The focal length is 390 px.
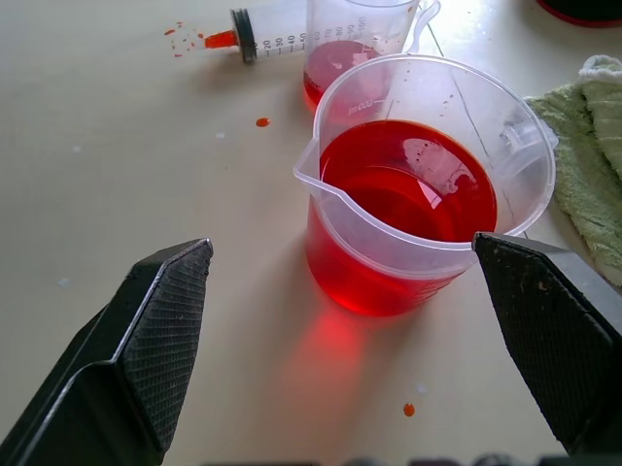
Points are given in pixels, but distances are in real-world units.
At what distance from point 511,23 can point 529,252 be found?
1.245 ft

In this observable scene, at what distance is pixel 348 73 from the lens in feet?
0.520

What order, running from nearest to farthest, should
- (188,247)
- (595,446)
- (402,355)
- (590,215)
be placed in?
(595,446), (188,247), (402,355), (590,215)

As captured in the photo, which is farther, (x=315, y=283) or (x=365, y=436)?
(x=315, y=283)

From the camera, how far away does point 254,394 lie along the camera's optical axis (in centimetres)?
20.0

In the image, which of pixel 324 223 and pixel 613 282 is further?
pixel 613 282

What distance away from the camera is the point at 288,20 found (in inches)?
11.45

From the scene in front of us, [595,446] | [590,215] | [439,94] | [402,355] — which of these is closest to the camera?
[595,446]

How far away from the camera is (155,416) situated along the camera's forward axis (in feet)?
0.214

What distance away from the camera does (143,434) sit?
0.065 metres

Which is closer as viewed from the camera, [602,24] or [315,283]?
[315,283]

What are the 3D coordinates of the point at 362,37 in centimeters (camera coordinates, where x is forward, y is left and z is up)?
(22.8, -3.4, 12.1)

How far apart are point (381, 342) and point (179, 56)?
273mm

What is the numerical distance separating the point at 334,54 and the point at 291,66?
0.076 meters

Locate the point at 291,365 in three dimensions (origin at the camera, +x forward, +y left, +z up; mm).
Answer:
(208, 9, -73)

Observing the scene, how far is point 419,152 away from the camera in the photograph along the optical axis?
20.5cm

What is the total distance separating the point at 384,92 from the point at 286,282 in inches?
4.71

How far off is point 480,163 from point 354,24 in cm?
11.2

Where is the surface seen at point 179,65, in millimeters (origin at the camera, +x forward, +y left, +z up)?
(304, 105, 138)

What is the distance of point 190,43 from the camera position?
0.316m

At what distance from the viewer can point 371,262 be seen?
15.7 cm

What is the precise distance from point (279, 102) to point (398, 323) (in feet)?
0.613

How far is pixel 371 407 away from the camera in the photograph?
20.1 cm
